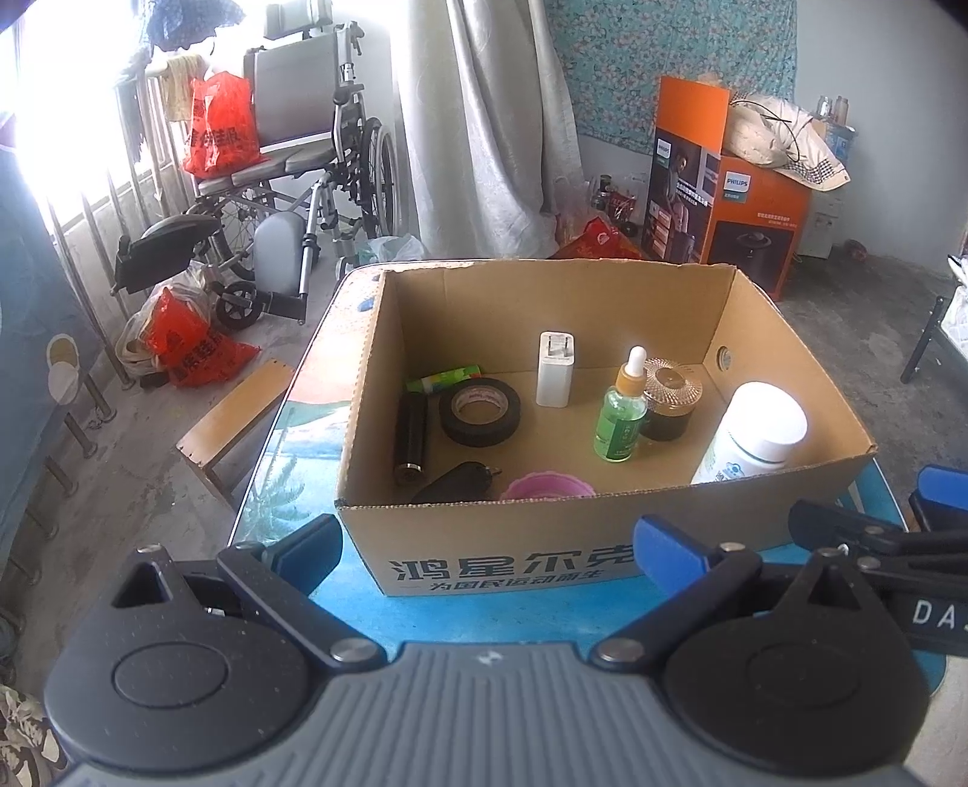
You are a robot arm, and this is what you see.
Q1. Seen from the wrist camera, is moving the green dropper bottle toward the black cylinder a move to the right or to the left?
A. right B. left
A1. B

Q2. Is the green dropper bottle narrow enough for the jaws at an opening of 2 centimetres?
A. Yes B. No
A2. B

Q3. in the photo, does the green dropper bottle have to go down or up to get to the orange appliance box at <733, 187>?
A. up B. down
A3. A

